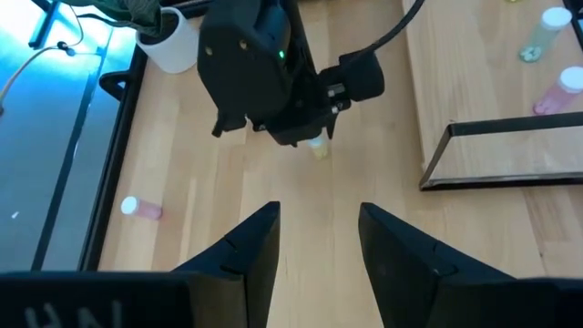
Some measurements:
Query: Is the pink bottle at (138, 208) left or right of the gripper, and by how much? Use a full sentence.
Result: Lining my fingers up with the pink bottle at (138, 208) takes a sideways move of 239 mm to the left.
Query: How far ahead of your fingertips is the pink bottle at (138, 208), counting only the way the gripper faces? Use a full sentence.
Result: In the gripper's forward direction, the gap from the tips to the pink bottle at (138, 208) measures 286 mm.
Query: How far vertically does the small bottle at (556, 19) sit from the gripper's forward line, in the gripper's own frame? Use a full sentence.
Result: In the end effector frame, the vertical misalignment between the approach axis and the small bottle at (556, 19) is 98 mm up.
